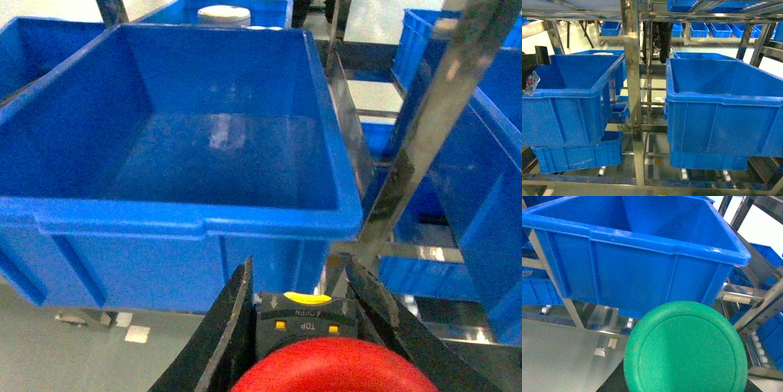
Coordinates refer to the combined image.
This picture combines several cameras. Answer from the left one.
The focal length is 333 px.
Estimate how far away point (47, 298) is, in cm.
35.0
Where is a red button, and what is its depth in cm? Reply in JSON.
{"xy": [338, 368], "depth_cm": 5.7}
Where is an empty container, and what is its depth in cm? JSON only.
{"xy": [188, 221], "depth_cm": 23.5}
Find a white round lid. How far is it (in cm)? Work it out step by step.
Pixel: (224, 13)
Edge pixels: (198, 16), (250, 16)
Size in pixels = 250 − 198 = 52 px
Physical size ≈ 14.1 cm
Depth = focal length × physical size ÷ size in pixels = 333 × 14.1 ÷ 52 = 90.3 cm
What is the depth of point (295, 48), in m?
0.61
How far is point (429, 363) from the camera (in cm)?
6.2
